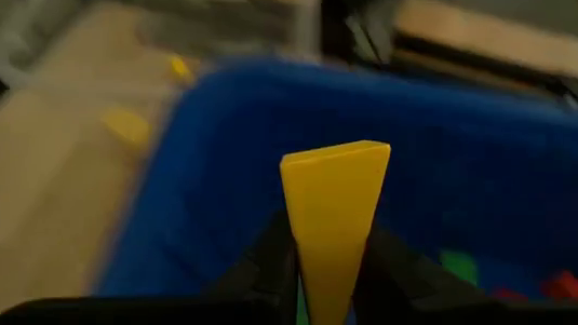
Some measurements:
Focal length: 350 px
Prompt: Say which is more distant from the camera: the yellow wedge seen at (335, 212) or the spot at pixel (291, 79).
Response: spot at pixel (291, 79)

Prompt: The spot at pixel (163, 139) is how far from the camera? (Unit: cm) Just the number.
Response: 18.8

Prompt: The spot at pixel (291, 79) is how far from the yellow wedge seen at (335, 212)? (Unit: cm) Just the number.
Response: 14.4

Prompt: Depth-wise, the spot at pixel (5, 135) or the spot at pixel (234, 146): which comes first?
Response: spot at pixel (234, 146)

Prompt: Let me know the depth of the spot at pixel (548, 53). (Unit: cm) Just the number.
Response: 53.7

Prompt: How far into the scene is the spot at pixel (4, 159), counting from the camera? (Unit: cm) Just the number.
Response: 38.7

